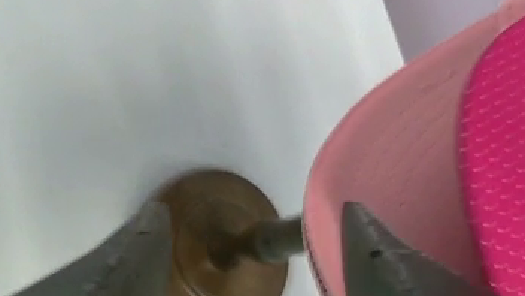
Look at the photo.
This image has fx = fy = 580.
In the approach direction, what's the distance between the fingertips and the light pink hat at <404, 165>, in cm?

2.0 centimeters

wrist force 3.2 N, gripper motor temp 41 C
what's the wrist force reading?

3.2 N

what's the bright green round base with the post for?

can't tell, but it's brown, not green

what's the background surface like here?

plain, whitish surface

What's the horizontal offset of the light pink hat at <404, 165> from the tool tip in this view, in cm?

right by 4.3 centimeters

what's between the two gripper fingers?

edge of the curved pink item

